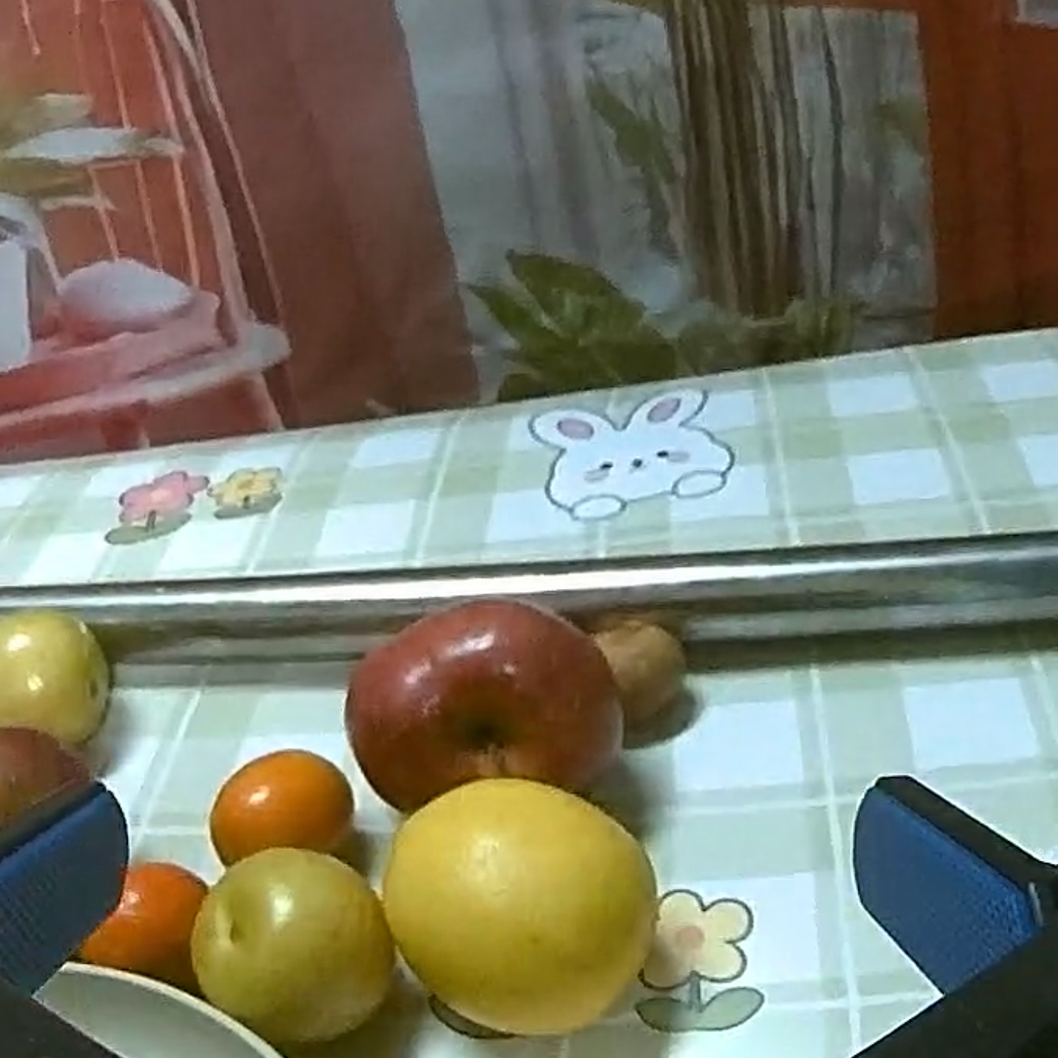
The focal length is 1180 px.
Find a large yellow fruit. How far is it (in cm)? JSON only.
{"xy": [519, 907], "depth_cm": 23.5}
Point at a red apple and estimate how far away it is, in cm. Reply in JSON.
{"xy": [482, 727], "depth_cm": 28.5}
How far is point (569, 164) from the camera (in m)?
0.650
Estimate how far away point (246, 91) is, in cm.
62.7
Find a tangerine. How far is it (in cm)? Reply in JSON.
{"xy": [278, 805], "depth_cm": 29.5}
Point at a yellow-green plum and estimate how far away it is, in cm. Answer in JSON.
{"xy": [293, 943], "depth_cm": 24.7}
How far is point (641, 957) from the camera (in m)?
0.244
